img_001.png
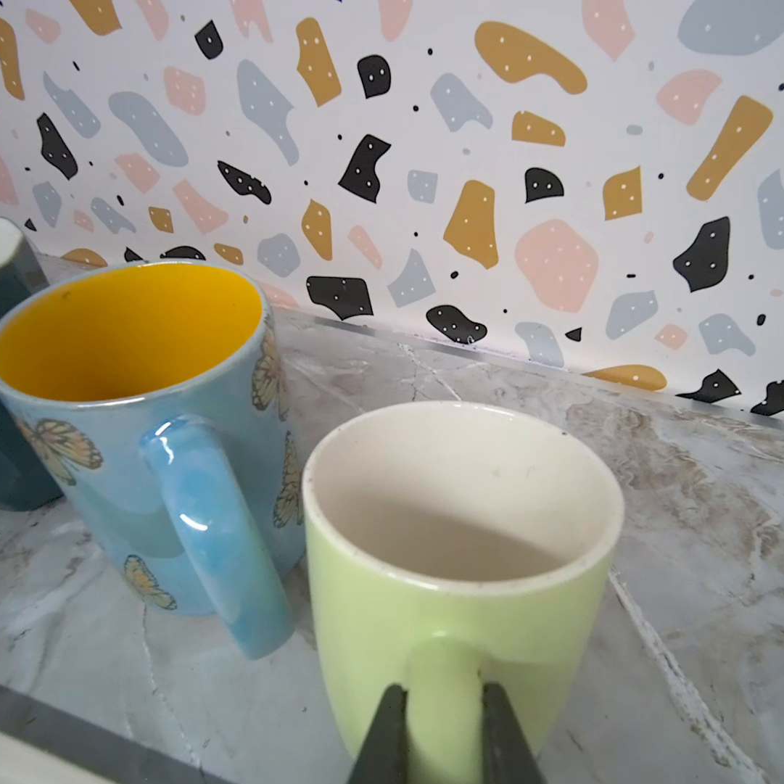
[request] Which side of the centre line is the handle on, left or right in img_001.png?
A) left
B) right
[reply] A)
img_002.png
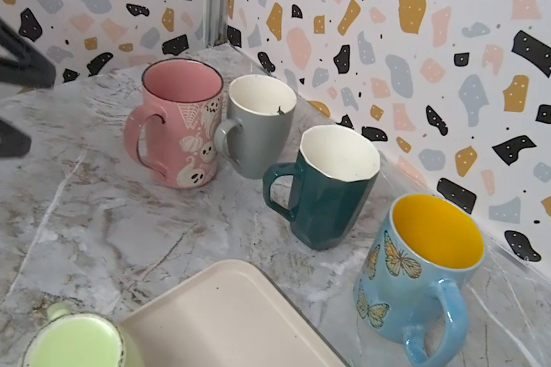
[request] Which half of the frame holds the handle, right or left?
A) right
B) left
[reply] A)
